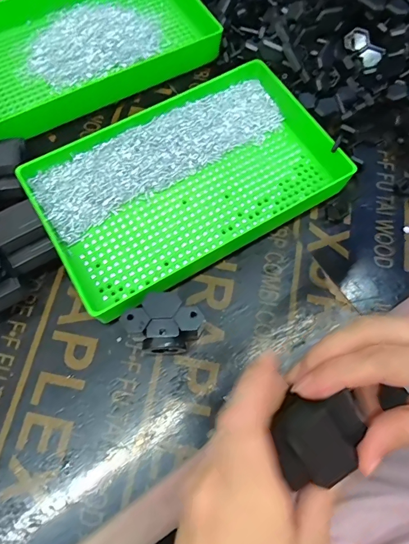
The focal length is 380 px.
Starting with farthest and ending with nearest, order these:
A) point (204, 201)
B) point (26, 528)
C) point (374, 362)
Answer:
point (204, 201)
point (26, 528)
point (374, 362)

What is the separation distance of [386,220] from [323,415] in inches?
8.33

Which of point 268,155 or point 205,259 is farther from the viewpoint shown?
point 268,155

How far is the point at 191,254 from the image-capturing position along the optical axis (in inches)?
12.46

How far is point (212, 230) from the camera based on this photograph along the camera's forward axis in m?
0.324

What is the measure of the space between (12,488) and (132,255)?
188 millimetres

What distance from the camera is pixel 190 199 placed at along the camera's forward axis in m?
0.334

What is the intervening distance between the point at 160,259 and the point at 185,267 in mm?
22

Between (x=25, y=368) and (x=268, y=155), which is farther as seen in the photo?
(x=268, y=155)

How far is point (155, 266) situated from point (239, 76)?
0.203 m

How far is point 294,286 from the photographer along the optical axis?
1.047ft

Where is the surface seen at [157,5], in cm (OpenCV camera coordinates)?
(-5.2, -29.6, 41.8)

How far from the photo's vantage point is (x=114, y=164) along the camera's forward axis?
1.083 ft

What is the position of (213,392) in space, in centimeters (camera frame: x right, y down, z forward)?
(0.7, 9.2, 28.8)

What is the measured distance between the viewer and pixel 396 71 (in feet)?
1.144

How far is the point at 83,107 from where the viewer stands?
0.376m

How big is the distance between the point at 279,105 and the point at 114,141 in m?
0.159

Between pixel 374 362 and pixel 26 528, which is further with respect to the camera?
pixel 26 528

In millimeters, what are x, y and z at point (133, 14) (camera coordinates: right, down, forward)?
(-75, -275, 403)

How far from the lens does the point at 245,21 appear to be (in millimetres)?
400

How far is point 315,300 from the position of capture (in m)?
0.315

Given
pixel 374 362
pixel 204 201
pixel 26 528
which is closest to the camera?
pixel 374 362

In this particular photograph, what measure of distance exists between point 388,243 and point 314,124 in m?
0.123
